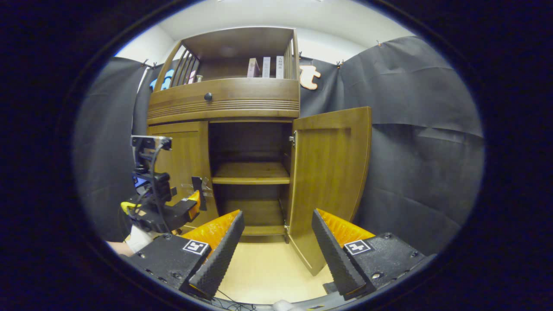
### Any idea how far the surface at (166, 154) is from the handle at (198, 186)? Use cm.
I'd say 18.4 cm.

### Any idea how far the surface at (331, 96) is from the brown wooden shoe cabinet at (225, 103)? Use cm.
I'd say 98.5 cm.

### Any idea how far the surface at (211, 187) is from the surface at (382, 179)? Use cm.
I'd say 87.4 cm.

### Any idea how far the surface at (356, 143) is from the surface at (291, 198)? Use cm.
I'd say 34.0 cm.

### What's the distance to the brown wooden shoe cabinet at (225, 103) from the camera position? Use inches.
It's roughly 14.6 in from the lens.

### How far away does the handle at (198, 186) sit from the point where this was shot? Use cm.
Looks like 38.0 cm.

